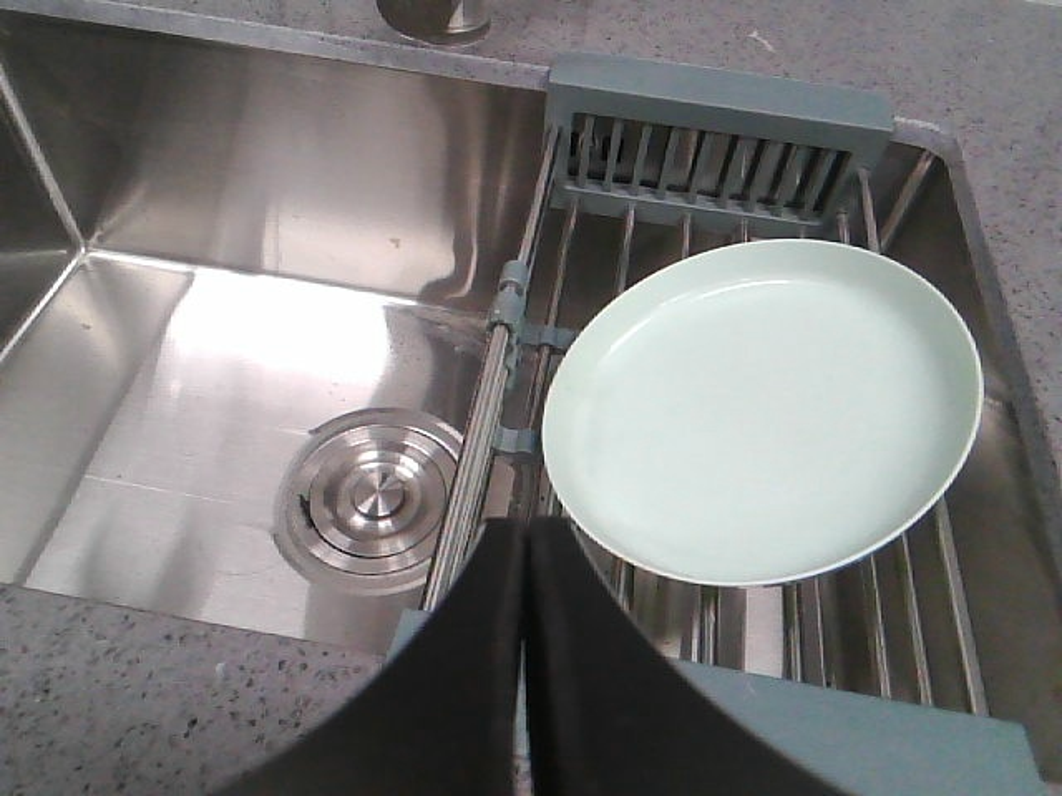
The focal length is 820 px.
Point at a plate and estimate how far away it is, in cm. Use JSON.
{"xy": [764, 417], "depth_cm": 37.3}
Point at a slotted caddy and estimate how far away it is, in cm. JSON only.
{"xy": [714, 92], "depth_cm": 46.9}
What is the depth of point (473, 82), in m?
0.492
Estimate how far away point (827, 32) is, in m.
0.526
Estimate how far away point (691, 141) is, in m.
0.488
